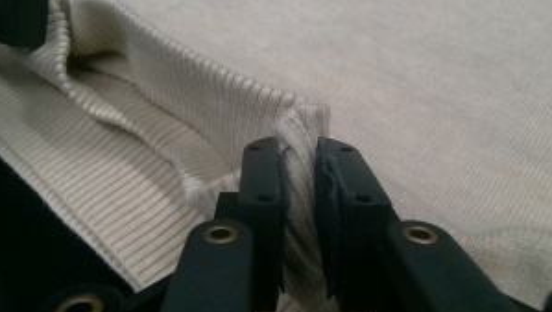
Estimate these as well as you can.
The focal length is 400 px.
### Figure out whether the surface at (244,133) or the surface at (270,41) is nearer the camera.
The surface at (244,133).

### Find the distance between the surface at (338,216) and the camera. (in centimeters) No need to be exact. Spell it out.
Eight centimetres.

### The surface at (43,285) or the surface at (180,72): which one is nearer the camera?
The surface at (43,285).

